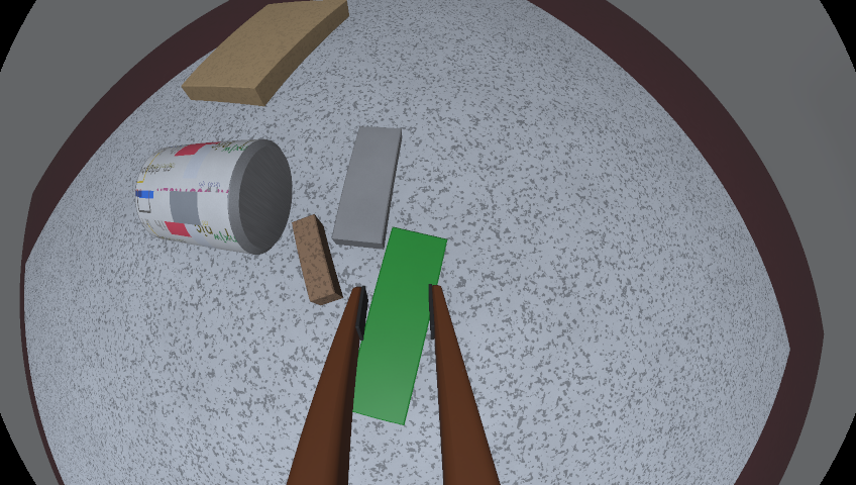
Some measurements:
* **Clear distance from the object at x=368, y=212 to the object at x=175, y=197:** 40mm
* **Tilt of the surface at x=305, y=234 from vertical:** 90 degrees
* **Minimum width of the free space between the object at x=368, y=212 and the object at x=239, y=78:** 120mm
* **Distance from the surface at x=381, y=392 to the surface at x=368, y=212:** 112mm
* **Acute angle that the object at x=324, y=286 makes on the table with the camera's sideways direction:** 69 degrees
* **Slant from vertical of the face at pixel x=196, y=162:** 84 degrees
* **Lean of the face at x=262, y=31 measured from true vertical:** 90 degrees
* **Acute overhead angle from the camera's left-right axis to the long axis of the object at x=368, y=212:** 85 degrees
